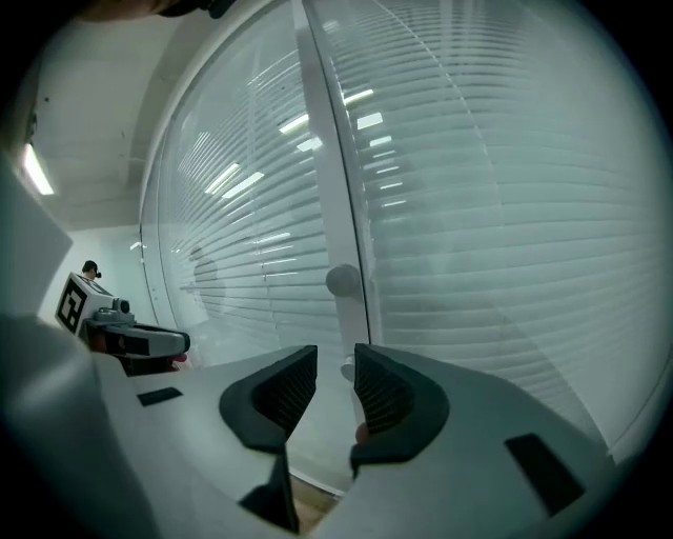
Q1. hey which is further back, pixel <242, 181> or pixel <286, 136>
A1. That would be pixel <242, 181>.

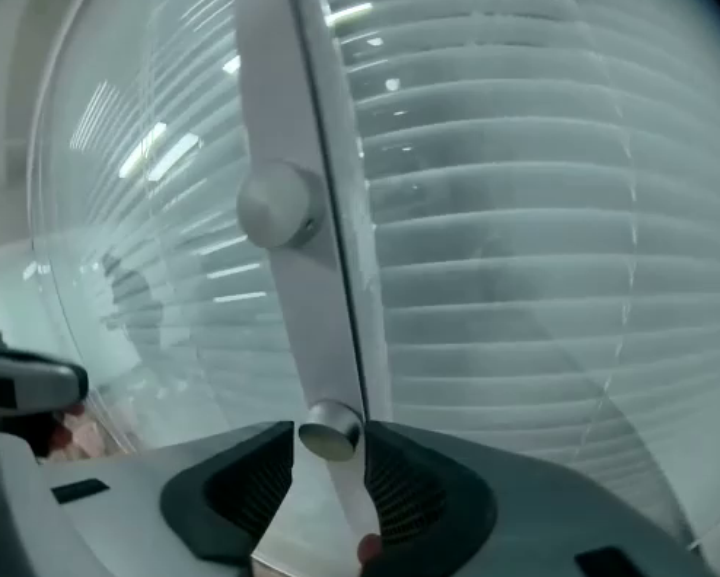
Q2. hey which is further back, pixel <443, 155> or pixel <188, 198>
A2. That would be pixel <188, 198>.

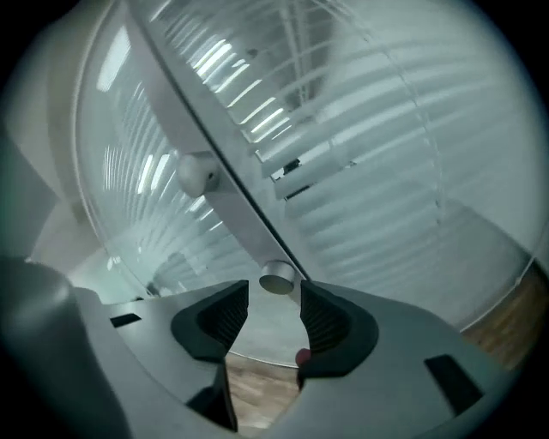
Q3. hey which is further back, pixel <172, 209> or pixel <193, 117>
A3. That would be pixel <172, 209>.

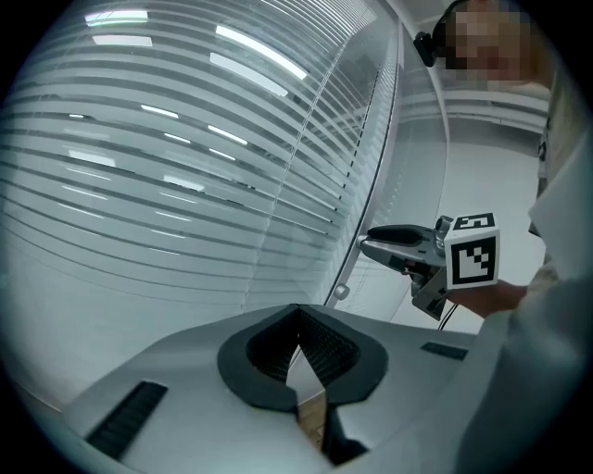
Q4. hey which is further back, pixel <292, 137> or pixel <350, 259>
A4. That would be pixel <350, 259>.

